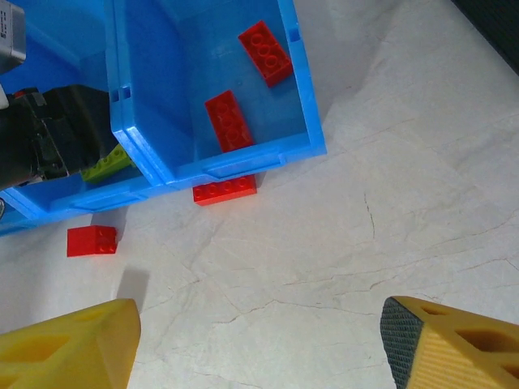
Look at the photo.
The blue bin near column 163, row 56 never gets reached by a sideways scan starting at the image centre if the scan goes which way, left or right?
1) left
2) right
2) right

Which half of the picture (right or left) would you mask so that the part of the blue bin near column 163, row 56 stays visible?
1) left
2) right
2) right

